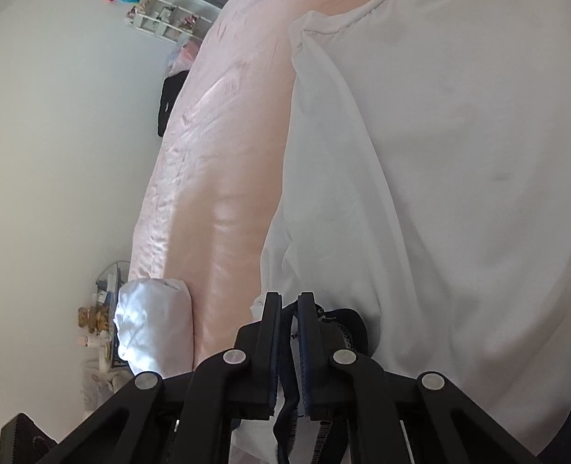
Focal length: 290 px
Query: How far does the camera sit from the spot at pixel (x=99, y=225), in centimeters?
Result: 165.8 cm
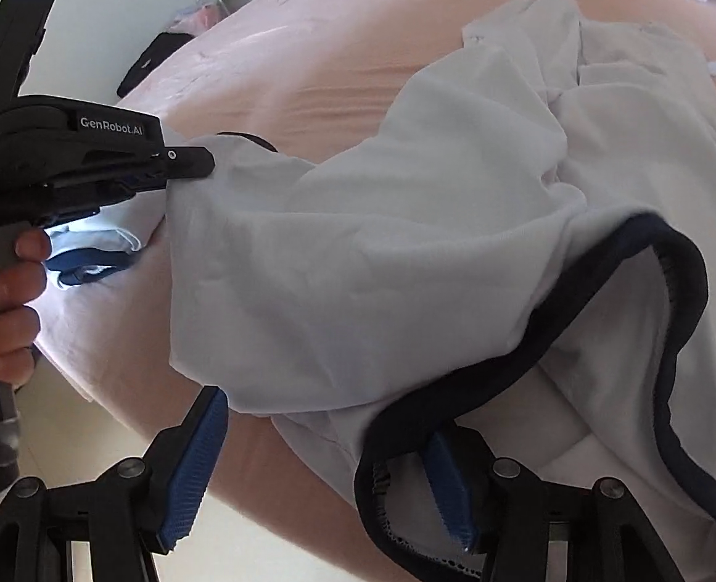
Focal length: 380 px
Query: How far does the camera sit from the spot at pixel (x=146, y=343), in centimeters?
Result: 19.0 cm
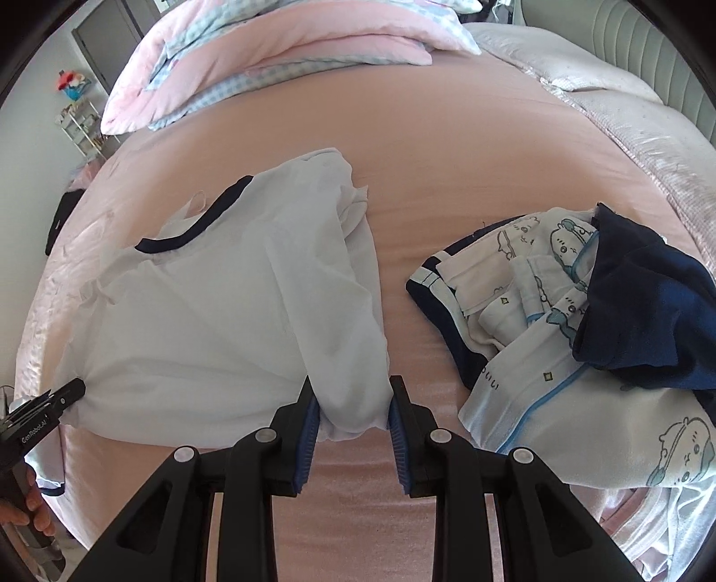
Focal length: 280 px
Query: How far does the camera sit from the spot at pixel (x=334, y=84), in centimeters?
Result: 37.2 cm
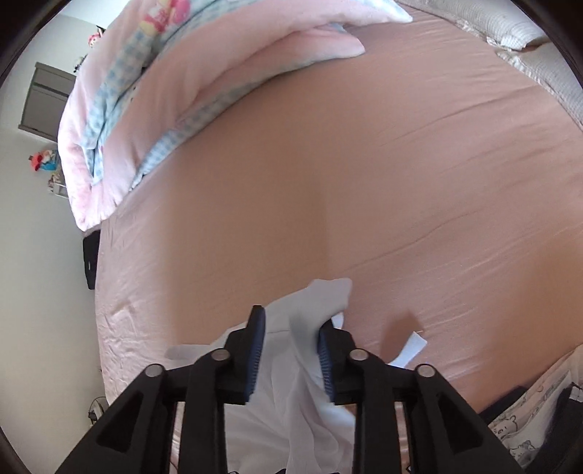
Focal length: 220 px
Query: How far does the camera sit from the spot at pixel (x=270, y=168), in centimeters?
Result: 27.2 cm
